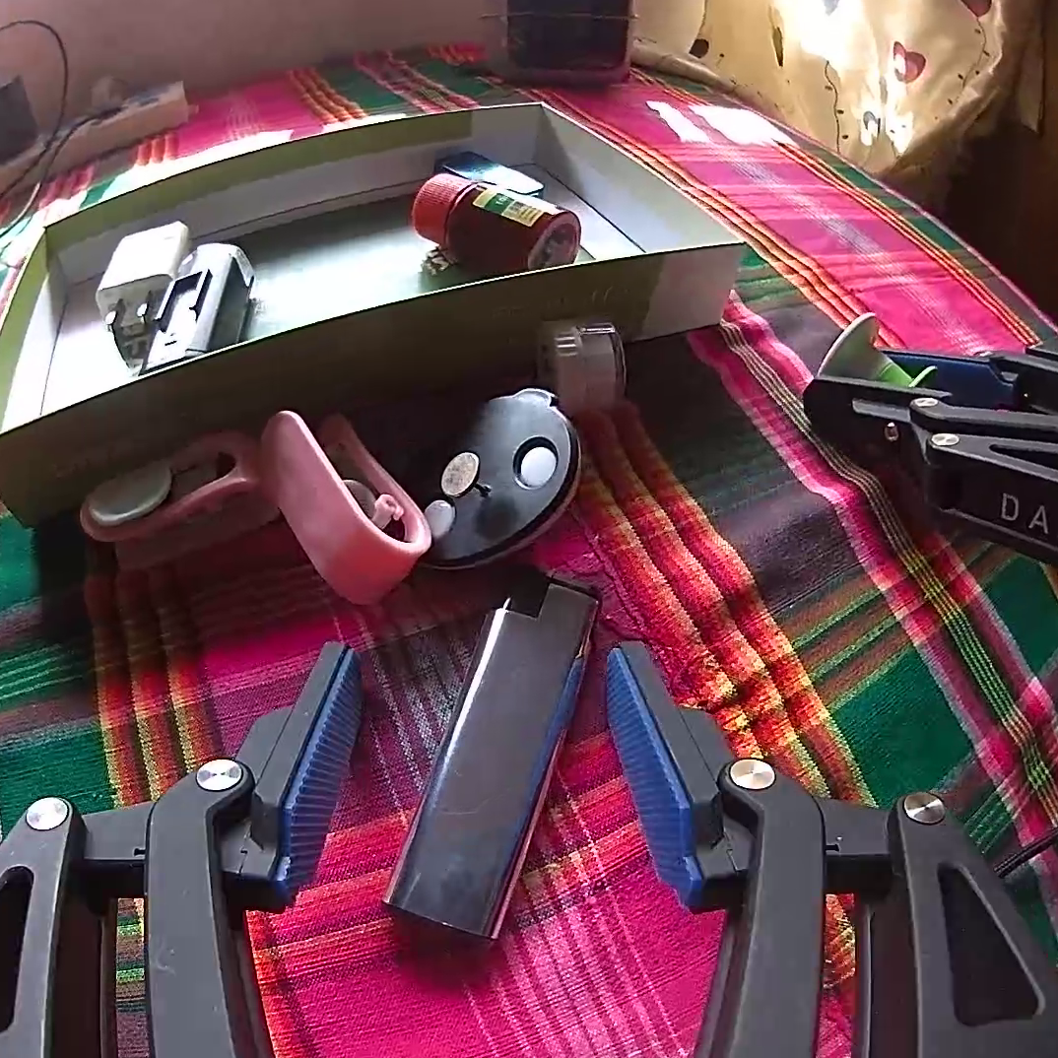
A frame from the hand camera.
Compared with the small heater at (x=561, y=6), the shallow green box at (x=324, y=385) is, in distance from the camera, closer.
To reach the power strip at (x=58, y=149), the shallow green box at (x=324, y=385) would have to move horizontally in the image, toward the left.
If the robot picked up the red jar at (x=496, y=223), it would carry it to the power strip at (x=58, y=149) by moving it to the left in the frame.
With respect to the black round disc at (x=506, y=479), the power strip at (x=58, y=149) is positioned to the left in the frame.
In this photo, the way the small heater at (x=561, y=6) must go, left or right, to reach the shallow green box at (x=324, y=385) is left.
